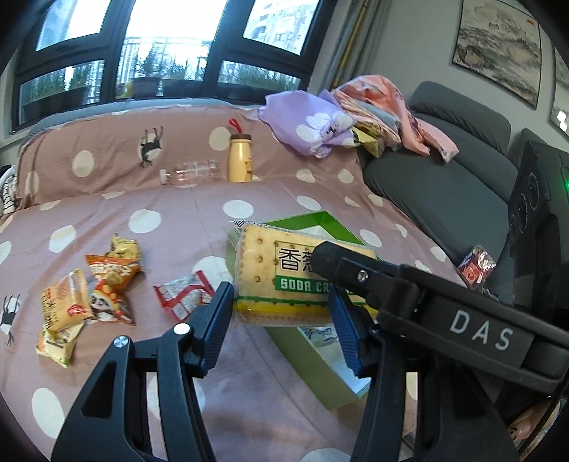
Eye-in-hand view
[INFO] greater camera distance (the yellow bottle at (240, 156), the grey sofa at (445, 178)): grey sofa
[INFO] dist the grey sofa at (445, 178) to the spot at (248, 111) (millimeters): 755
[INFO] depth offset the spot at (213, 235) relative to the green box at (320, 355) (millimeters): 208
[INFO] the pink dotted bedspread at (178, 220) distance to camera (millimeters): 393
[INFO] the soda cracker packet at (285, 277) distance from lens (millimeters): 115
